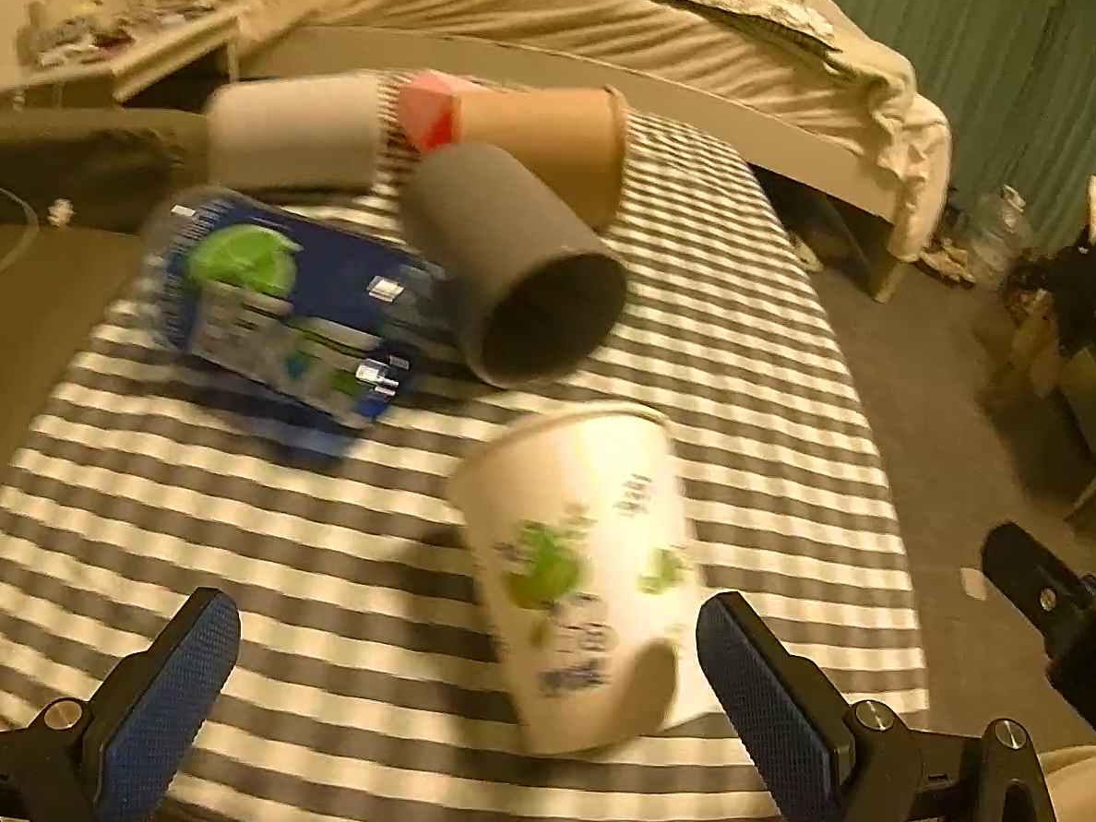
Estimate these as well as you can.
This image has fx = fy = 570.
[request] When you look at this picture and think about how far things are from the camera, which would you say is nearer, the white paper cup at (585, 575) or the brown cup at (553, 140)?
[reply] The white paper cup
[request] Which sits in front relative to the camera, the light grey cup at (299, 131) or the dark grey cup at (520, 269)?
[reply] The dark grey cup
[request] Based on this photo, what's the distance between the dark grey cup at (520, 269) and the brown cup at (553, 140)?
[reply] 11.9 centimeters
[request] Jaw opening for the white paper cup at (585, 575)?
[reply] 5.5 centimeters
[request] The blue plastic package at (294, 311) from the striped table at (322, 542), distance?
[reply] 7.7 centimeters
